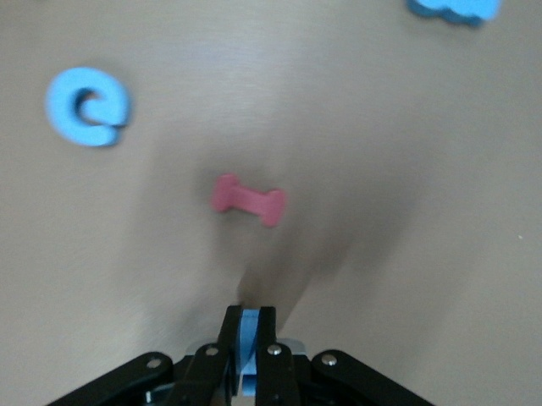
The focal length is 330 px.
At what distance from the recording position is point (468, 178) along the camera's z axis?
15.4 cm

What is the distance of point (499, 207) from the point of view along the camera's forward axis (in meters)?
0.157

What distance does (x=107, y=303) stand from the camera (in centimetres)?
16.2

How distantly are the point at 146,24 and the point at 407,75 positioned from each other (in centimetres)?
11.6

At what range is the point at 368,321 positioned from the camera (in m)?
0.167

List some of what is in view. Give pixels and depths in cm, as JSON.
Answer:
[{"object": "thin blue letter", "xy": [248, 348], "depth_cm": 13.8}]

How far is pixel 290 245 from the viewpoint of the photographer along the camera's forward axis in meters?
0.159

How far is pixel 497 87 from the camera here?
14.6 cm

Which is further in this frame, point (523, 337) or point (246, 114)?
point (523, 337)

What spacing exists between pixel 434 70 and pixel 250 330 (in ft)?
0.464

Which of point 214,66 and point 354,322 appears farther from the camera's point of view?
point 354,322

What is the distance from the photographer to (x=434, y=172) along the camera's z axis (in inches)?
6.03

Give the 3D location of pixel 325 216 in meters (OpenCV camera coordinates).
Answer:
(0.025, 0.006, 0.156)

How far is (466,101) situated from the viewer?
14.7 centimetres

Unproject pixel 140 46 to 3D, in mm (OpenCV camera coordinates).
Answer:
(-58, -68, 141)

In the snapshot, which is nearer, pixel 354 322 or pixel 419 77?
pixel 419 77

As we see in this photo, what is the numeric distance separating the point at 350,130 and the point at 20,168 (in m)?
0.152

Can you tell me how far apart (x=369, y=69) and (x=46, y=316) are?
19.6cm
